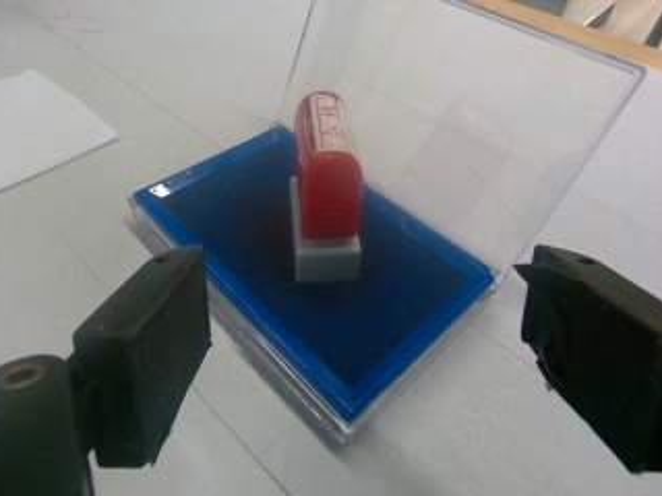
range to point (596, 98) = 151 mm
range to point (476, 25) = 171 mm
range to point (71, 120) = 254 mm
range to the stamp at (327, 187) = 149 mm
